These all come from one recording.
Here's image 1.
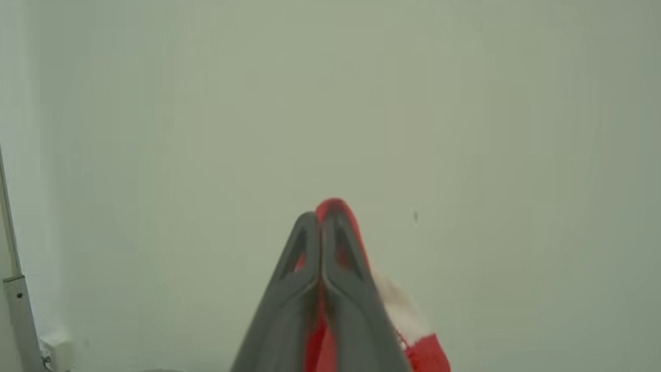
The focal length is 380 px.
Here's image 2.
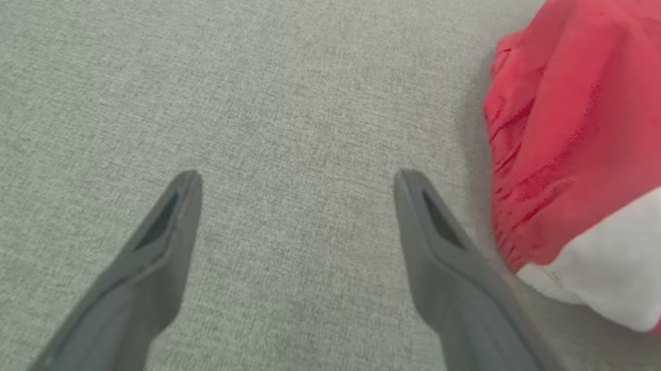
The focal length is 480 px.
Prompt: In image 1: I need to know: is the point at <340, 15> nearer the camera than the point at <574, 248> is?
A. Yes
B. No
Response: B. No

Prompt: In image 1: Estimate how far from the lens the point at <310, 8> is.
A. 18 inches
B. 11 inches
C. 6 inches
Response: A. 18 inches

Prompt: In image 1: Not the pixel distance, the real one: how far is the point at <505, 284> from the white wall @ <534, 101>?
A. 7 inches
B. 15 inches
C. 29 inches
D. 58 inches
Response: A. 7 inches

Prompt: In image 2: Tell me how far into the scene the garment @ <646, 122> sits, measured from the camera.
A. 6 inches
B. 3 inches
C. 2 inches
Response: A. 6 inches

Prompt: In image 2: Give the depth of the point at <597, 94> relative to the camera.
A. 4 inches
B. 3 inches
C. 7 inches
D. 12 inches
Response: C. 7 inches

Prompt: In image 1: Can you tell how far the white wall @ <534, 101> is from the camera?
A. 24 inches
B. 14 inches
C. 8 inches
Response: B. 14 inches

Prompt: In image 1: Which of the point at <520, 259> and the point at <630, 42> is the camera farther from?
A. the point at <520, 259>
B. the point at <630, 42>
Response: A. the point at <520, 259>

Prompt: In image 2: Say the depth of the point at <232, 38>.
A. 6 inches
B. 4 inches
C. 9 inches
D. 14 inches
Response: C. 9 inches

